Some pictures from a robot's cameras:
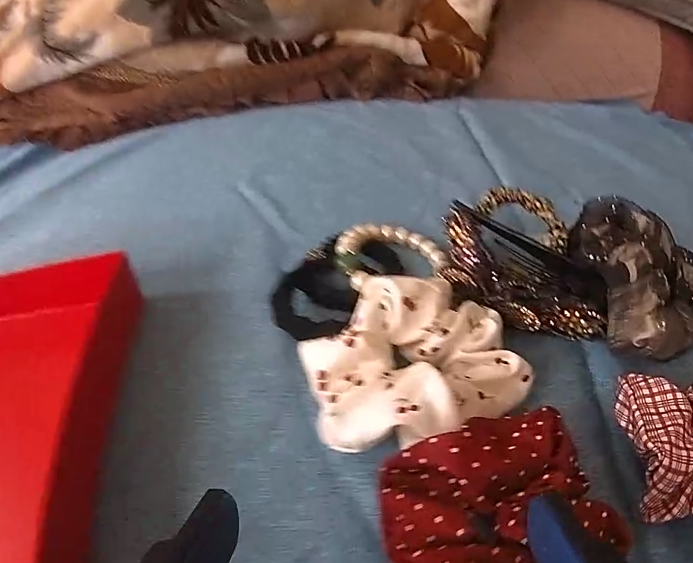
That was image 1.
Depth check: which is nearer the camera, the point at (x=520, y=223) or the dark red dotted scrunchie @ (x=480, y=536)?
the dark red dotted scrunchie @ (x=480, y=536)

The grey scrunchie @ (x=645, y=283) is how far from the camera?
173mm

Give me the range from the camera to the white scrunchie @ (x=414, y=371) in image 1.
153mm

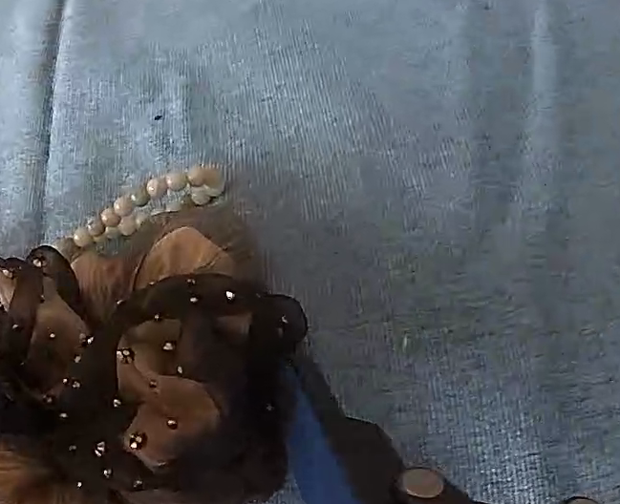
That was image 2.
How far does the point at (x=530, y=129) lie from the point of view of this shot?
158mm

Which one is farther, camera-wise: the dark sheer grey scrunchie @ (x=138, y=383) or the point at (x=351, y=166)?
the point at (x=351, y=166)

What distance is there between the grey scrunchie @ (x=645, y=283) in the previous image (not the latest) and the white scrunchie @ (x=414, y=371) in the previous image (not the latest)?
118mm

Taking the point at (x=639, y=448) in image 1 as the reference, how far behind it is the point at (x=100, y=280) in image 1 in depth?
84mm

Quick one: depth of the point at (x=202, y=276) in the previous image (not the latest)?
250mm

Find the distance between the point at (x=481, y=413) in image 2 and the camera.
129mm

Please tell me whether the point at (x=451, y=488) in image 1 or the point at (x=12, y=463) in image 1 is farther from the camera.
the point at (x=12, y=463) in image 1

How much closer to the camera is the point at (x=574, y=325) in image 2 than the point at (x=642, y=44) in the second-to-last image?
292mm

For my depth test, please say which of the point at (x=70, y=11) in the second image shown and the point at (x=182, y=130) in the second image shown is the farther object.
the point at (x=70, y=11) in the second image shown

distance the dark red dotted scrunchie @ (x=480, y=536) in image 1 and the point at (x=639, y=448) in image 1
80mm

